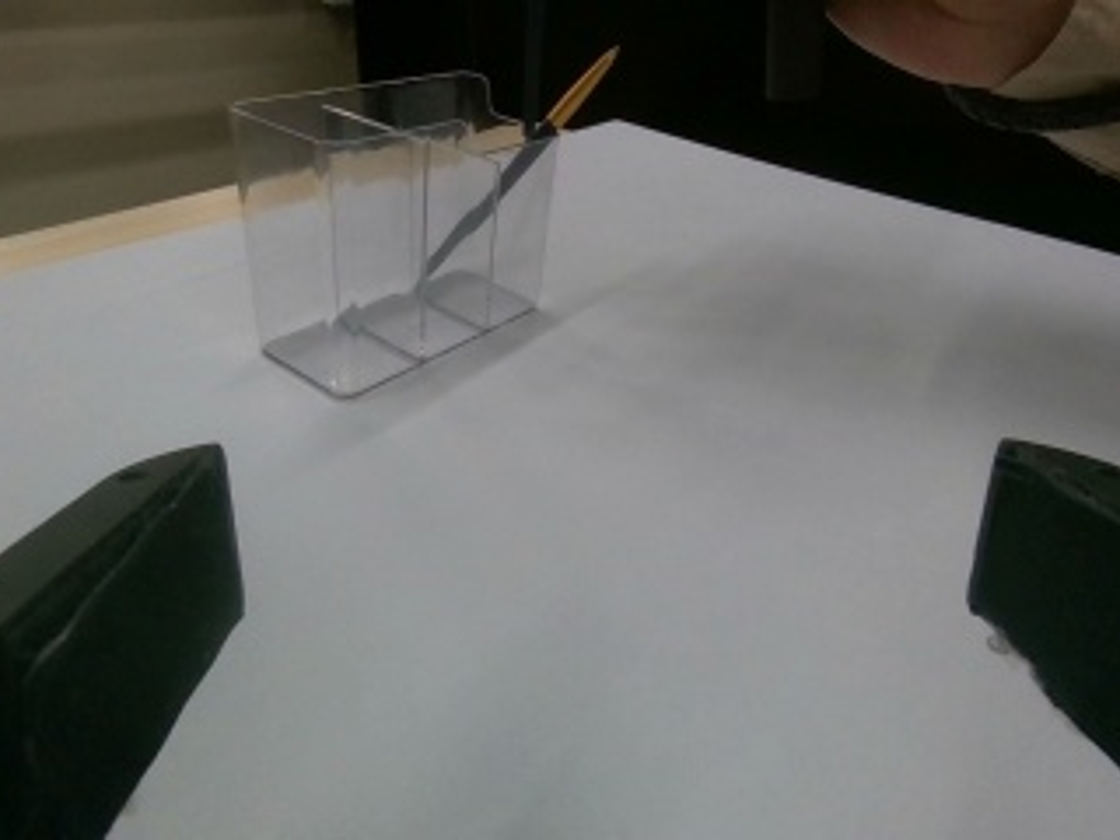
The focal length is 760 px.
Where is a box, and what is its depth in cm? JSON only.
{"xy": [400, 229], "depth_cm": 28.2}
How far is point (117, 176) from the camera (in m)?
1.456
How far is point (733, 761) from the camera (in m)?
0.189
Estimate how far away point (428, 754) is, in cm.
18.3
